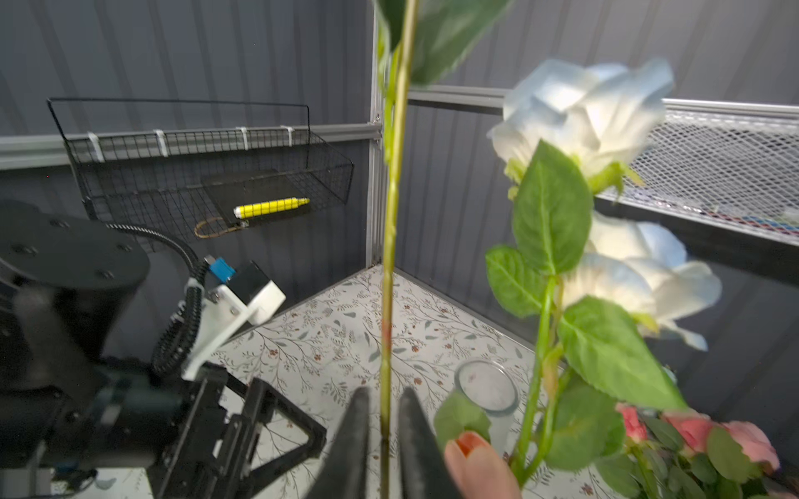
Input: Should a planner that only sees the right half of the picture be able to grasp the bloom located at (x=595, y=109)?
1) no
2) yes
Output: 2) yes
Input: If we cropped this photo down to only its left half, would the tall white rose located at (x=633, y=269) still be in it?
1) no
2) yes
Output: 1) no
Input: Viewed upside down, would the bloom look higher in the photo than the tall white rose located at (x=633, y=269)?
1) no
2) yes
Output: 1) no
